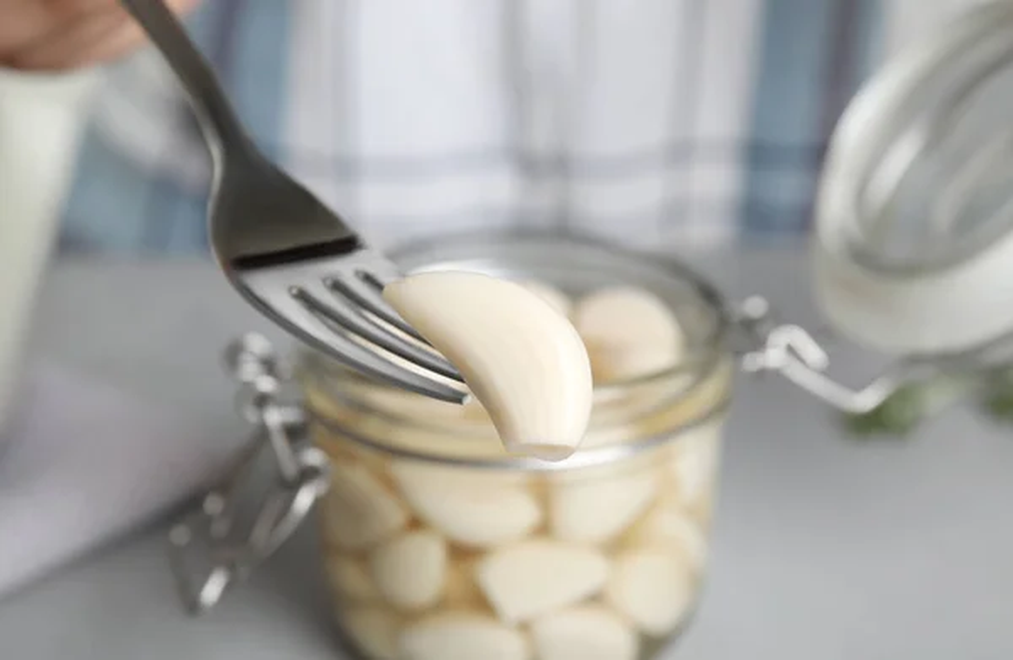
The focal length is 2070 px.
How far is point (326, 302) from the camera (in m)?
0.297
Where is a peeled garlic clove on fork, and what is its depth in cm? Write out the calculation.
Pixel: (505, 355)
Edges: (422, 272), (583, 432)
Span in pixels = √((583 − 422)² + (432 − 272)²) = 227 px
True span ≈ 3.1 cm
Depth = focal length × true span ÷ span in pixels = 2070 × 3.1 ÷ 227 = 28.3 cm
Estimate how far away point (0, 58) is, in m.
0.355
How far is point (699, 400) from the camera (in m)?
0.347
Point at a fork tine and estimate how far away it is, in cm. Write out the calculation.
Pixel: (352, 348)
Edges: (249, 294), (463, 402)
Span in pixels = √((463 − 249)² + (402 − 294)²) = 240 px
True span ≈ 3.4 cm
Depth = focal length × true span ÷ span in pixels = 2070 × 3.4 ÷ 240 = 29.3 cm
